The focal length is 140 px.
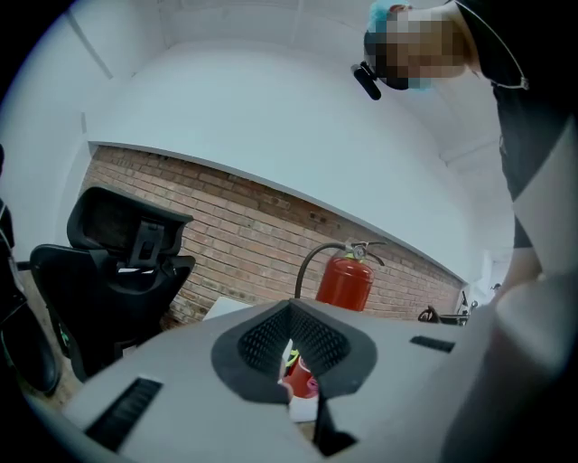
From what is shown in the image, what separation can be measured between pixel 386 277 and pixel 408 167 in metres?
0.940

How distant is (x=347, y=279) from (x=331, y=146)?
0.786m

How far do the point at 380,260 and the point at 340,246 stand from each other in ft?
0.441

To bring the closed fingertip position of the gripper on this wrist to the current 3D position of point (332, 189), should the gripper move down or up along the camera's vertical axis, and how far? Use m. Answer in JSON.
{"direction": "up", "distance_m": 0.291}

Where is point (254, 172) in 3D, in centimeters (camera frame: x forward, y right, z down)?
(64.3, -17.3, -30.3)

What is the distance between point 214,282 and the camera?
0.708 m

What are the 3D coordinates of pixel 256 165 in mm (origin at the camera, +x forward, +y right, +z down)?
(647, -161, -339)

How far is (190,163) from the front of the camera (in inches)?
28.17

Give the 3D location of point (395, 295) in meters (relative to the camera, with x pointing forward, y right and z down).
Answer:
(0.934, 0.919, 0.545)

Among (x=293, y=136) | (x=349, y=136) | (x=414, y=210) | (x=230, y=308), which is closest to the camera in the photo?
(x=230, y=308)

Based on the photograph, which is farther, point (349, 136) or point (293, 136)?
point (349, 136)

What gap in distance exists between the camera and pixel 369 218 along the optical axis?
75.6 centimetres

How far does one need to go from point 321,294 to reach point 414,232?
1.045 metres

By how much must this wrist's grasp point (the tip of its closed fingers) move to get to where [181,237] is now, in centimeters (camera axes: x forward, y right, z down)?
(28.5, -37.6, -3.5)

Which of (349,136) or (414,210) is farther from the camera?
(414,210)

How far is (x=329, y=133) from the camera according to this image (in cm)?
73.2

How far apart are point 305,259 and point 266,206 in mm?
544

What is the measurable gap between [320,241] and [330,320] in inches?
31.04

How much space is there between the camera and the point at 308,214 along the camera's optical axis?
0.836 metres

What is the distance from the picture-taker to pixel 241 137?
636mm

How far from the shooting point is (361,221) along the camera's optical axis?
764mm

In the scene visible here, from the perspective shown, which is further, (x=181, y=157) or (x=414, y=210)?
(x=414, y=210)

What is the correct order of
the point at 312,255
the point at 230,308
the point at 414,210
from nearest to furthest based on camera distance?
the point at 312,255
the point at 230,308
the point at 414,210

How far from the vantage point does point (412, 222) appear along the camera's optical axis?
838 mm

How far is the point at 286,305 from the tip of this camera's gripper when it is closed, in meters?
0.015

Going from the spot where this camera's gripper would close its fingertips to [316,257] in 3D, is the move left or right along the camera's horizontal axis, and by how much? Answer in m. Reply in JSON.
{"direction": "right", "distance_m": 0.167}

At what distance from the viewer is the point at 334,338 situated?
60 millimetres
